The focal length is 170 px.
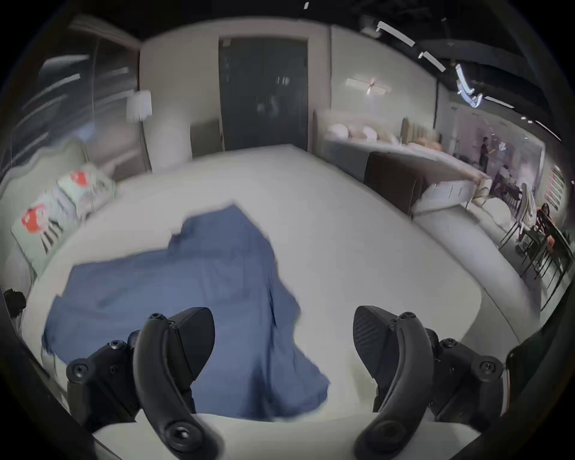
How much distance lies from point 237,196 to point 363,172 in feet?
5.395

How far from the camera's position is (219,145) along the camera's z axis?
1763mm

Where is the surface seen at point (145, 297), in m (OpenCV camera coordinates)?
(-0.258, 0.121, 0.223)

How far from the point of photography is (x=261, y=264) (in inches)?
11.65

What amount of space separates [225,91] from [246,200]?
2.655 m

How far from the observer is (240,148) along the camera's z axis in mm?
2577

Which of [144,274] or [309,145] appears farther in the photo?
[309,145]

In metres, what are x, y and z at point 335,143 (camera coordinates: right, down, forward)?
(0.695, -1.256, 2.189)

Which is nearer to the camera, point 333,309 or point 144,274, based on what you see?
point 333,309

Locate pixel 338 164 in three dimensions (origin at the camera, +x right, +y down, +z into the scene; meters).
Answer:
(0.716, -0.930, 2.199)

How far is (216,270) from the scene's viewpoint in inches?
11.11

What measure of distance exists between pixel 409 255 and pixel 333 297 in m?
0.211

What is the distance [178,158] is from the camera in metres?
2.227

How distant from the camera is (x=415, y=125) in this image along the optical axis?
2.875 m

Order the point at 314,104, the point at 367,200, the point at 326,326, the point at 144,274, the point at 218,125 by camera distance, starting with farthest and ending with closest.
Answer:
1. the point at 314,104
2. the point at 218,125
3. the point at 367,200
4. the point at 144,274
5. the point at 326,326

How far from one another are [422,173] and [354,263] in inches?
51.76

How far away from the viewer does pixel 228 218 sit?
417 mm

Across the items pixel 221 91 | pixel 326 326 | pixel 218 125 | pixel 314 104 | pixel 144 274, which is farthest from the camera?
pixel 314 104

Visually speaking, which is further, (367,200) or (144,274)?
(367,200)

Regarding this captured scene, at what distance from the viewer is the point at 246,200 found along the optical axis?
1.661ft

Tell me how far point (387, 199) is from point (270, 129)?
7.084 feet

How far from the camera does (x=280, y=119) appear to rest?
246.4 cm

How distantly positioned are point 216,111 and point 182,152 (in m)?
0.860
